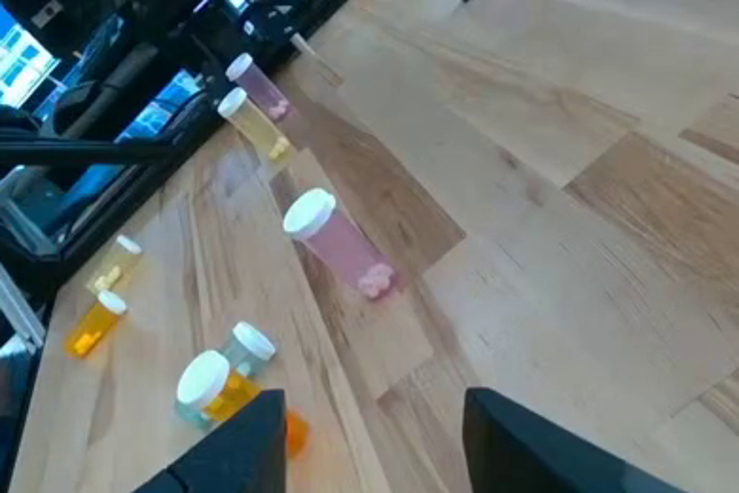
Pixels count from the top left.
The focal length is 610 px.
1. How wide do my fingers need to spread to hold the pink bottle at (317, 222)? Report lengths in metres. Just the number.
0.023
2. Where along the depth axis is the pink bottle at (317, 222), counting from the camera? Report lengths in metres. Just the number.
0.284
